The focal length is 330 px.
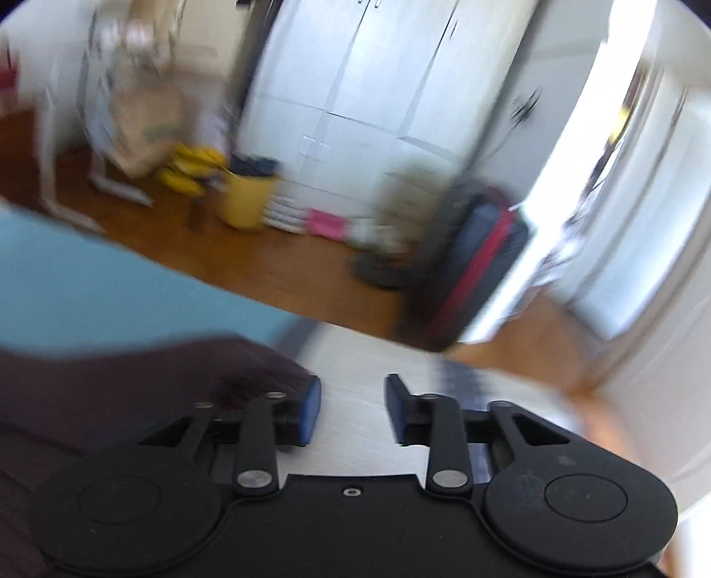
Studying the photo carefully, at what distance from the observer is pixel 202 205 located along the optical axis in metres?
1.212

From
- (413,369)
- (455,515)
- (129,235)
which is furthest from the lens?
(129,235)

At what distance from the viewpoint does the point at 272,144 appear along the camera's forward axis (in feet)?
4.476

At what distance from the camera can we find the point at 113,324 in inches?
7.68

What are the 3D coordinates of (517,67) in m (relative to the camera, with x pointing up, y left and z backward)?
(1.175, -0.818, -1.133)

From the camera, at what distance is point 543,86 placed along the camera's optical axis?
0.937 meters

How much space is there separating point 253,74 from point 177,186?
0.599 metres

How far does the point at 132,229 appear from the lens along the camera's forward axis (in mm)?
947

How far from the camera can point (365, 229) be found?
1.441 metres

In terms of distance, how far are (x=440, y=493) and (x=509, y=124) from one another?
1.568 meters

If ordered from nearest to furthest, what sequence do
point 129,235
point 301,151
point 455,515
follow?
1. point 455,515
2. point 129,235
3. point 301,151

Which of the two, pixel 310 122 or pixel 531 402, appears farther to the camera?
pixel 310 122

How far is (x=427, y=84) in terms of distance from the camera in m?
1.253

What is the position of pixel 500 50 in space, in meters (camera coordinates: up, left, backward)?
(1.280, -0.746, -1.137)

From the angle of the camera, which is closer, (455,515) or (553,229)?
(455,515)

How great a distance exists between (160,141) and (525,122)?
1489mm

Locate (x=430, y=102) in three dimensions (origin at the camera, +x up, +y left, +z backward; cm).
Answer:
(97.5, -38.3, -130.8)

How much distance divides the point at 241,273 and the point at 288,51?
999 mm

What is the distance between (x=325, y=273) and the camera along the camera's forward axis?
45.57 inches

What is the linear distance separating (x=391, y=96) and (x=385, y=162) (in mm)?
332

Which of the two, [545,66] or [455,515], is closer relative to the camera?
[455,515]

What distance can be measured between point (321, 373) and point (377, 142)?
145.7 centimetres

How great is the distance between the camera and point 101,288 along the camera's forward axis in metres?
0.214
